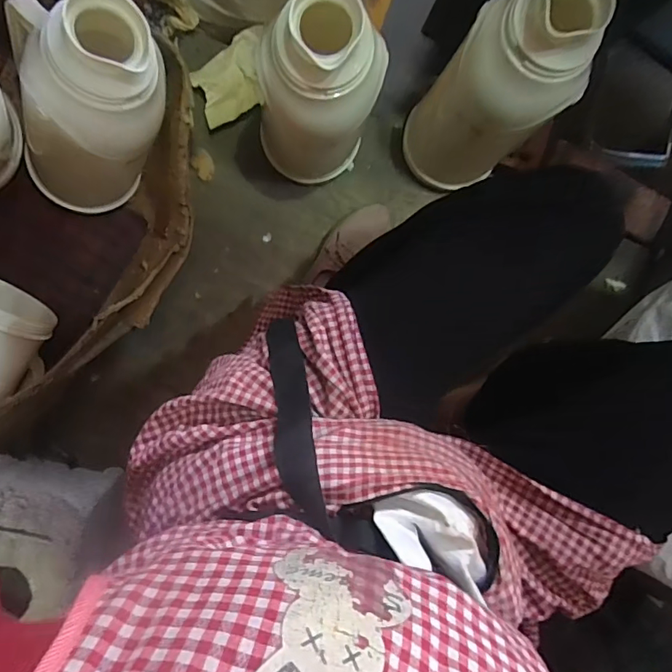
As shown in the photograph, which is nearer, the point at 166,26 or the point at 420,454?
the point at 420,454

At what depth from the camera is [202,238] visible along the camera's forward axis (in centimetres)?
81.9

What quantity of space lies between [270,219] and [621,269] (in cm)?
61.6

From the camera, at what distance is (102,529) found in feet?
2.212

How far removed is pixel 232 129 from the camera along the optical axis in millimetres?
800

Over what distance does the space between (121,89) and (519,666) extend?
1.815 feet

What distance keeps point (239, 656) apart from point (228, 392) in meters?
0.256

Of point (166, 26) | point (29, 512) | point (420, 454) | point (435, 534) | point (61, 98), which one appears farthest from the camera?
point (166, 26)

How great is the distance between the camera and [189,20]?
30.53 inches

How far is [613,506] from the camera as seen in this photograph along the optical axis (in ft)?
1.783

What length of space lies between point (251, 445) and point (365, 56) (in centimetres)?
41.2

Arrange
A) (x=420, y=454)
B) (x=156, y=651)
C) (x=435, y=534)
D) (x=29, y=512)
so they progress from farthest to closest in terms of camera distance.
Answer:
1. (x=29, y=512)
2. (x=420, y=454)
3. (x=435, y=534)
4. (x=156, y=651)

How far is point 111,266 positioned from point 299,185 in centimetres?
34.0

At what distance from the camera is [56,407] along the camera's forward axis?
81.4 cm

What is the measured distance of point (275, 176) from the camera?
2.691ft

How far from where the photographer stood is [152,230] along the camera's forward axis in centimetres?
78.0

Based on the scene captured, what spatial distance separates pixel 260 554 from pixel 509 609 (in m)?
0.243

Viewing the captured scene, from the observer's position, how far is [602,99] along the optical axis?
3.152 feet

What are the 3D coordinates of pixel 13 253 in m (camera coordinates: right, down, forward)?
(-0.475, -0.121, 0.689)

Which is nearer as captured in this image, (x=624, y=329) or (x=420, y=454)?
(x=420, y=454)

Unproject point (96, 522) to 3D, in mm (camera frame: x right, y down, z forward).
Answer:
(-342, 266, 670)

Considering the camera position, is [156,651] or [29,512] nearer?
[156,651]

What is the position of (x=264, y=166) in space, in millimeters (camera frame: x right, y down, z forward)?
(-122, -283, 816)
